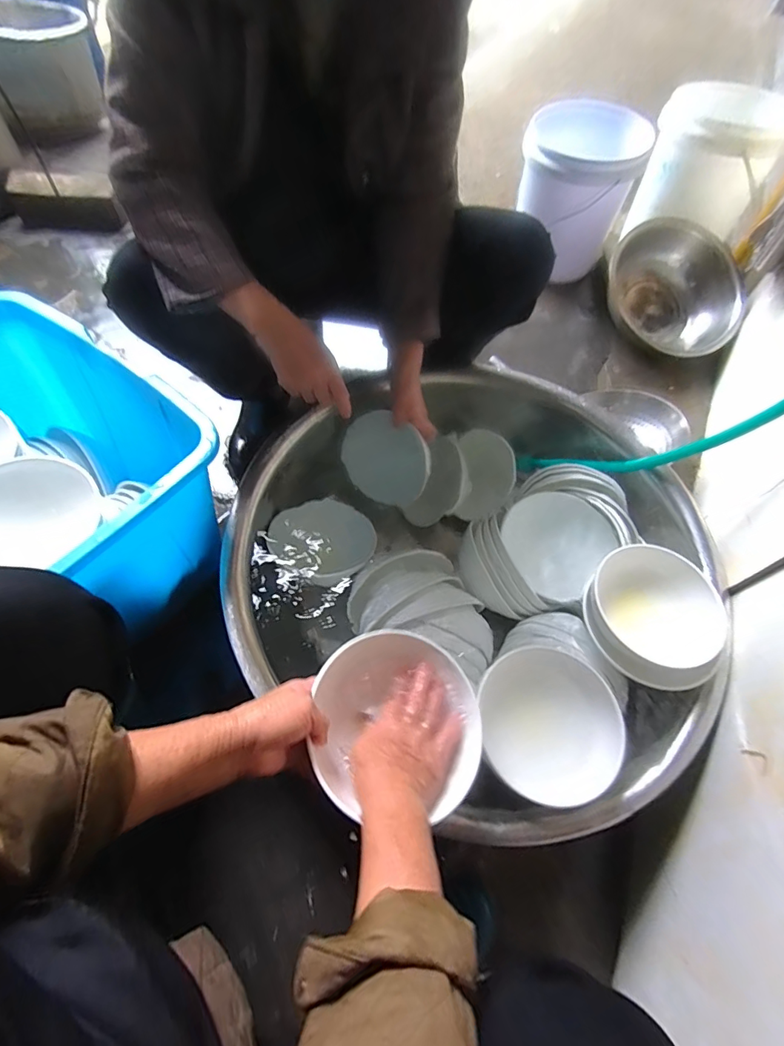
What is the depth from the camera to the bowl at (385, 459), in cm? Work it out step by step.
Edge pixels: (385, 410), (385, 505)
True size across the line of sight ≈ 16.8 cm
Size in the image = 505 - 410 = 95 px
Focal length ≈ 460 px
Distance from the camera = focal length · true size / size in the image = 460 · 16.8 / 95 = 81.3 cm
